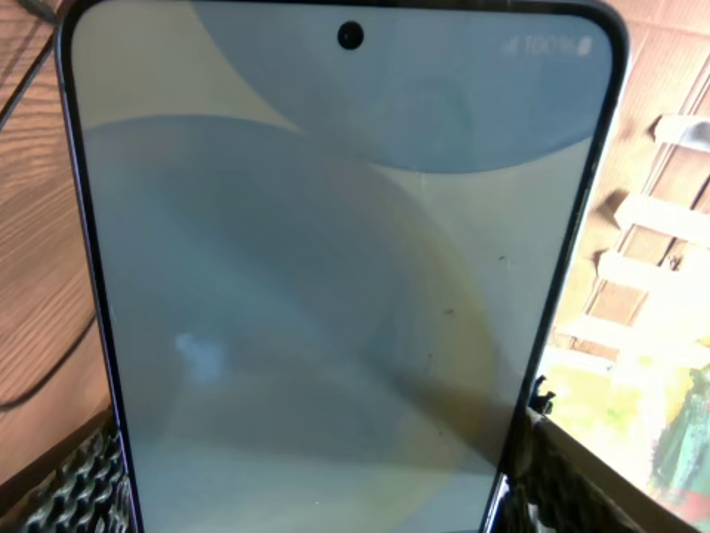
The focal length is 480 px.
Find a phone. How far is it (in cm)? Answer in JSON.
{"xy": [335, 150], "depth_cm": 7.1}
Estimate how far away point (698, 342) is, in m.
0.956
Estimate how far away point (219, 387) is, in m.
0.088
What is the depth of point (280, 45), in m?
0.065
